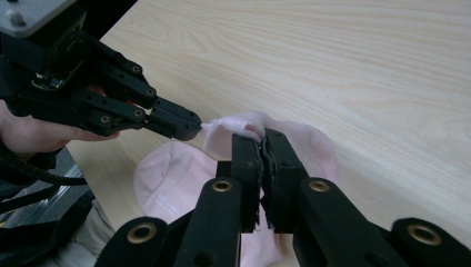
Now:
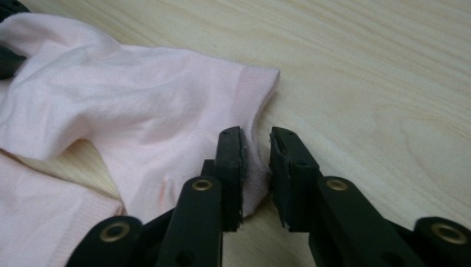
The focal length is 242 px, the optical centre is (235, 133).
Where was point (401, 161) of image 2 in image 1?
[469, 155]
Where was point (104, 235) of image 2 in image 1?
on the gripper
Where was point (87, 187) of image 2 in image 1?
hidden
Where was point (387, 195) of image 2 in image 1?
[460, 176]
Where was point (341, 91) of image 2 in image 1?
[418, 115]
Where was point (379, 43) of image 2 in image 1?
[444, 81]
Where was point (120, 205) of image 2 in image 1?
hidden
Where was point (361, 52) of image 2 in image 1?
[431, 88]
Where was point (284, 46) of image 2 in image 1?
[374, 91]
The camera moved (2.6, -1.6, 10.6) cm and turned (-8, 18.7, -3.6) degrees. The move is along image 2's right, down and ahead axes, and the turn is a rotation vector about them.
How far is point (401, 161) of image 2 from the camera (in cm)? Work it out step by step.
In image 1: (469, 155)
Lens distortion: small
Corrected for the turn = (469, 155) rotated by (8, -18.7, 3.6) degrees = (348, 129)
Parallax in x = 348 - 401 = -53 px
Pixels from centre = 348 - 235 = 113 px
Depth = (focal length * move right - pixels from centre * move ahead) / parallax = (242 * 2.6 - 113 * 10.6) / (-53) = (629.2 - 1197.8) / (-53) = -568.6 / (-53) = 10.7 cm
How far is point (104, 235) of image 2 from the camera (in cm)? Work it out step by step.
In image 1: it moves with the camera, so can't triangulate
Depth ≈ 5.3 cm
